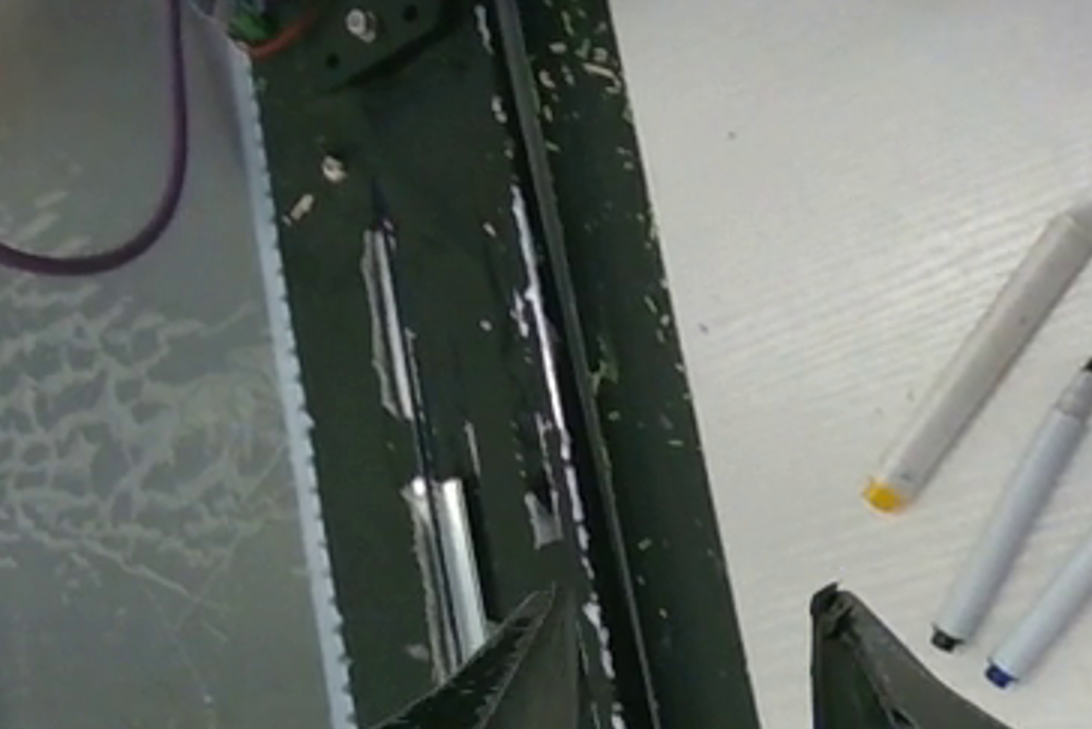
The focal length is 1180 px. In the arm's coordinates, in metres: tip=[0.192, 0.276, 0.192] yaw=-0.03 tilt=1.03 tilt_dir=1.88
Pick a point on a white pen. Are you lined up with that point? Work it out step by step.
White pen: at (1063, 247)
Where the gripper would land, going straight down: (1033, 568)
Gap right in the picture ≈ 0.012 m
Gap up in the picture ≈ 0.082 m
Picture right, in the arm's axes = (cos(yaw), sin(yaw)) = (cos(-0.03), sin(-0.03)) = (1.000, -0.030)
Picture up, in the arm's axes = (-sin(yaw), cos(yaw)) = (0.030, 1.000)
Move = gap right × picture right + gap up × picture up = 0.012 × (1.000, -0.030) + 0.082 × (0.030, 1.000) = (0.014, 0.082) m
Target = tip + move = (0.192, 0.276) + (0.014, 0.082) = (0.206, 0.358) m
Distance to move = √(0.014² + 0.082²) = 0.083 m
Lined up (within 0.02 m)? 0.083 ≥ 0.02, so no
